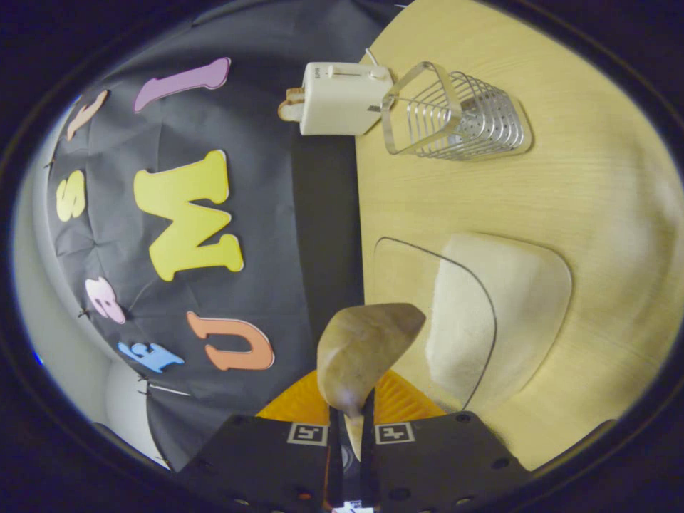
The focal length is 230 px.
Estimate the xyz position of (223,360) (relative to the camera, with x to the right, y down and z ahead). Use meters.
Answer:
(-0.463, 0.448, 0.712)

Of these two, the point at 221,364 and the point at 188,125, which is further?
the point at 221,364

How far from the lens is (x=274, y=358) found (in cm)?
73.0

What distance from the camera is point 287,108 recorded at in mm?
372

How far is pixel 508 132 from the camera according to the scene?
0.402ft

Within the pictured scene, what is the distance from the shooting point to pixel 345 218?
0.616 metres

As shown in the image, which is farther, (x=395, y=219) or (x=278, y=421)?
(x=395, y=219)

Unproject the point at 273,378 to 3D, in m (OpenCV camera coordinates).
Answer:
(-0.278, 0.550, 0.765)

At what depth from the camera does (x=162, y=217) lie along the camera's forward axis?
0.485 m

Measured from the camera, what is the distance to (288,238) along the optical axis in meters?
0.595

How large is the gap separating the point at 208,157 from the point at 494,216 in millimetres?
611

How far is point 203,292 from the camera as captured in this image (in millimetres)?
612

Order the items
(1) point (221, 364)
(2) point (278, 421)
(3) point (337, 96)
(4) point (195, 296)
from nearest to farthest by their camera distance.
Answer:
1. (2) point (278, 421)
2. (3) point (337, 96)
3. (4) point (195, 296)
4. (1) point (221, 364)

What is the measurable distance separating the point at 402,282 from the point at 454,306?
0.207 metres

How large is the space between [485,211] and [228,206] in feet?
1.836

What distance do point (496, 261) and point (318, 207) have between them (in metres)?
0.478

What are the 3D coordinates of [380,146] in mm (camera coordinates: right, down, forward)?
(81, -269, 435)

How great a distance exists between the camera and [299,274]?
639 millimetres

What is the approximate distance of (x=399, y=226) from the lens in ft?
1.413

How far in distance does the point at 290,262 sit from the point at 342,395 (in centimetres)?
55.9

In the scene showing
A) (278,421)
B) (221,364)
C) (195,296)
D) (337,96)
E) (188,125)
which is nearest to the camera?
(278,421)

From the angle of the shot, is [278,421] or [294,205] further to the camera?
[294,205]

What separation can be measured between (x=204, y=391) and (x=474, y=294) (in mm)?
1150
